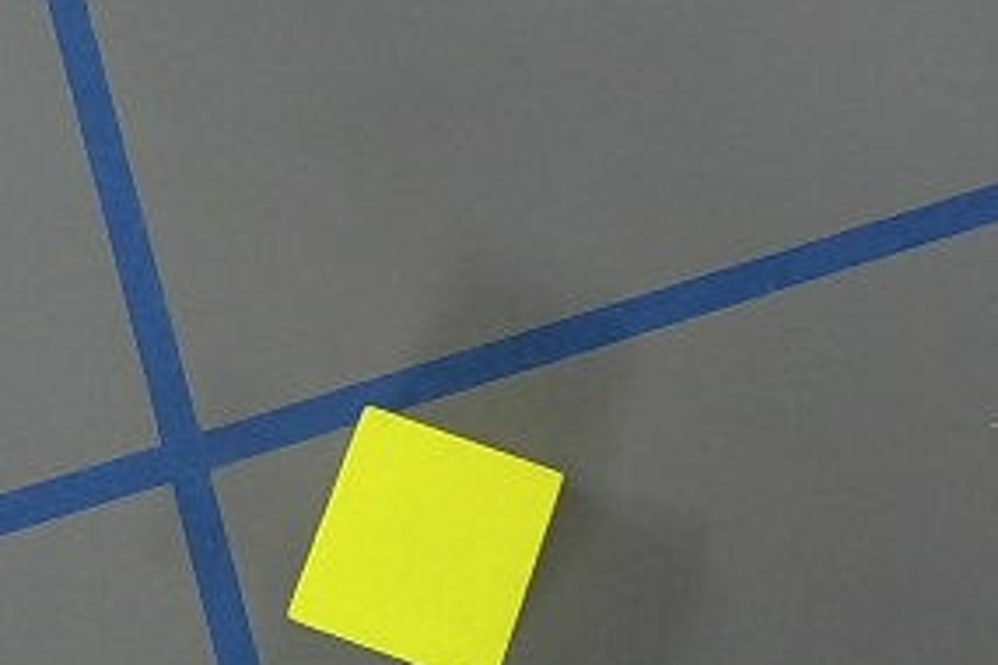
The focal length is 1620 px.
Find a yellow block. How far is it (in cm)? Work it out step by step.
Location: (432, 526)
Endpoints: (388, 655), (465, 437)
Apparent size = √((465 - 388)² + (655 - 437)²) = 231 px
Actual size ≈ 5.2 cm
Depth = focal length · actual size / apparent size = 1620 · 5.2 / 231 = 36.5 cm
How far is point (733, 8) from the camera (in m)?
0.46
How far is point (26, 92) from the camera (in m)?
0.45
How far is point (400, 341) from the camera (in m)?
0.44
